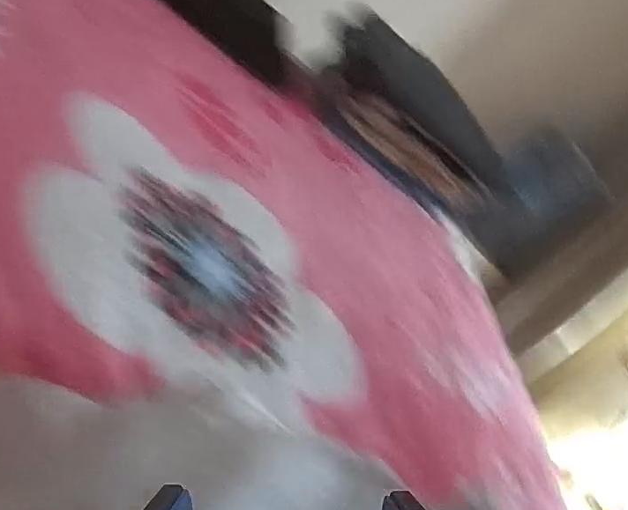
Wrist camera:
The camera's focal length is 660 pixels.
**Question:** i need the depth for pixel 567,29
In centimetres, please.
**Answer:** That's 160.9 cm.

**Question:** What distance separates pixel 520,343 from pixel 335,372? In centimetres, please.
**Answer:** It comes to 149.3 cm.

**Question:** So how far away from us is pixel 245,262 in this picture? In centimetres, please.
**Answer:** I'd estimate 41.5 cm.

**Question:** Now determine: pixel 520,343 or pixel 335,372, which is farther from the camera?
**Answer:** I'd go with pixel 520,343.

